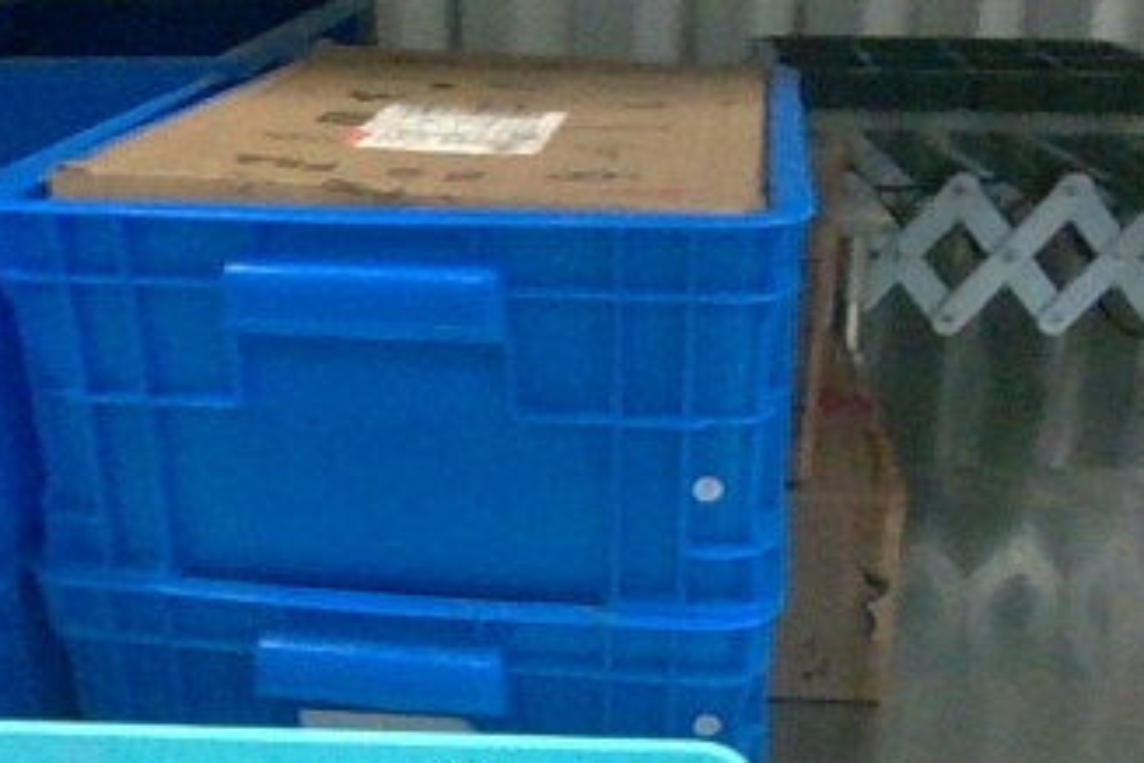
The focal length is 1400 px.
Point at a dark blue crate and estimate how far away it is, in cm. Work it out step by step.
Pixel: (211, 652)
Endpoints: (63, 644), (765, 688)
Size in pixels = sqrt((765 - 63)^2 + (688 - 644)^2) = 703 px
Actual size ≈ 30.1 cm
Distance from the camera = focal length * actual size / size in pixels = 1400 * 30.1 / 703 = 59.9 cm
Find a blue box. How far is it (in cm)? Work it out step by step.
Pixel: (288, 397)
Endpoints: (48, 447), (793, 340)
Size in pixels = sqrt((793 - 48)^2 + (447 - 340)^2) = 753 px
Actual size ≈ 30.3 cm
Distance from the camera = focal length * actual size / size in pixels = 1400 * 30.3 / 753 = 56.3 cm
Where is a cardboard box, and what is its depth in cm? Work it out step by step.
Pixel: (351, 127)
Endpoints: (160, 123), (765, 139)
Size in pixels = sqrt((765 - 160)^2 + (139 - 123)^2) = 605 px
Actual size ≈ 28.2 cm
Distance from the camera = focal length * actual size / size in pixels = 1400 * 28.2 / 605 = 65.3 cm
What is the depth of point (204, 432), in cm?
55.9
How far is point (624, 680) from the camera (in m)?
0.570
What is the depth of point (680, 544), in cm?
55.1
